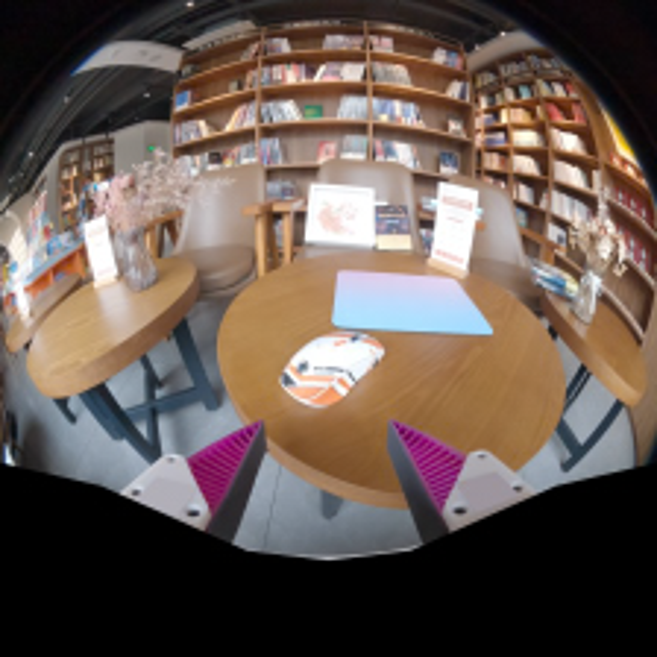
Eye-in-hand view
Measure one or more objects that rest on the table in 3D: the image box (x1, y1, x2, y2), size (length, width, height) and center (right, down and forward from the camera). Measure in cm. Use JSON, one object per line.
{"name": "white orange computer mouse", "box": [279, 331, 384, 408], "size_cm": [10.9, 5.5, 3.6], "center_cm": [0.7, 4.0, 27.1]}

